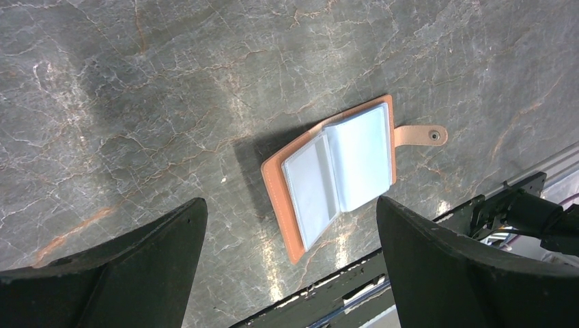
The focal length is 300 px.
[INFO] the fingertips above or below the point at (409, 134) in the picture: below
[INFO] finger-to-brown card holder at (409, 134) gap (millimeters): 209
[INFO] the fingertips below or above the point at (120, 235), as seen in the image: above
